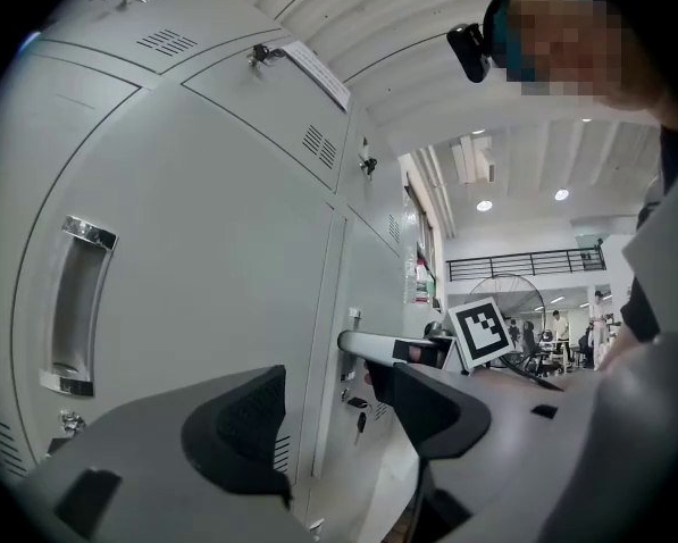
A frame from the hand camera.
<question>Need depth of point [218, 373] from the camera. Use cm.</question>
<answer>11.4 cm</answer>
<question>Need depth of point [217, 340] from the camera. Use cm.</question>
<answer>12.0 cm</answer>
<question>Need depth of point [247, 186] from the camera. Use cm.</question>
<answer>15.7 cm</answer>
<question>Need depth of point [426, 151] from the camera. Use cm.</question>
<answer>326.8 cm</answer>
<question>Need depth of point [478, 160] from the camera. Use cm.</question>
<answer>319.0 cm</answer>
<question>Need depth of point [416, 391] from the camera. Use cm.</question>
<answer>6.4 cm</answer>
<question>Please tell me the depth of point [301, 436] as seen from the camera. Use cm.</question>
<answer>16.1 cm</answer>
